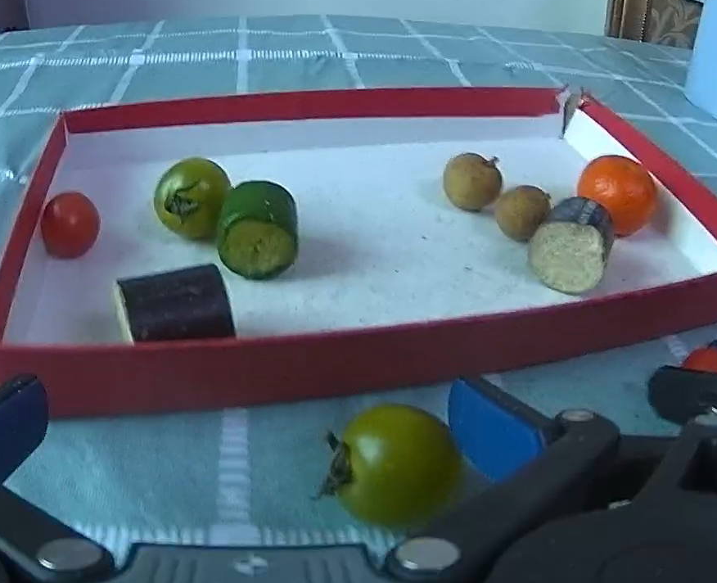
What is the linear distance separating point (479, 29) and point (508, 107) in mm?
335

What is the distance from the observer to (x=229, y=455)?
0.180m

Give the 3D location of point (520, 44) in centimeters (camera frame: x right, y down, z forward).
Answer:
(18.4, -25.9, 60.9)

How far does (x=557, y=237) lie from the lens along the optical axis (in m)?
0.247

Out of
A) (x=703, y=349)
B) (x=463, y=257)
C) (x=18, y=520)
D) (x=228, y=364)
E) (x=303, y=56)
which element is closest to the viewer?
(x=18, y=520)

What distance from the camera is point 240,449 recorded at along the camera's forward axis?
0.596 feet

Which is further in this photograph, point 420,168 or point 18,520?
point 420,168

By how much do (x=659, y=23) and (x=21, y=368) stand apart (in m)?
1.141

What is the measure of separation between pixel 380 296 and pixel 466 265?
0.047 metres

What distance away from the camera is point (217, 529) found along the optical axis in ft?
0.520

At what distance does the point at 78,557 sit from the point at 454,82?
475 mm

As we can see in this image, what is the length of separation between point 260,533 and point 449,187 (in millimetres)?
199

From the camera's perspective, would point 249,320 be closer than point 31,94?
Yes

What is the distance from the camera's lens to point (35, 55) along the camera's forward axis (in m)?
0.454

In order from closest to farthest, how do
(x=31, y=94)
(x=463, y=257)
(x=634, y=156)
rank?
(x=463, y=257)
(x=634, y=156)
(x=31, y=94)

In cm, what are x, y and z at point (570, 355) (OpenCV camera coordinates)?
(8.3, 2.6, 22.6)

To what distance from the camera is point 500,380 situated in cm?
21.6

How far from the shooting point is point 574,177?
347 mm

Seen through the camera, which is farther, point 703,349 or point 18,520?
point 703,349

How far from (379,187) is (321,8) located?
94.6 centimetres

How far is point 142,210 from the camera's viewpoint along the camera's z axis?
280mm

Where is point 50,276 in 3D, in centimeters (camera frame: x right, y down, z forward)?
(-12.8, -0.5, 23.3)

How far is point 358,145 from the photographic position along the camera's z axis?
350 millimetres
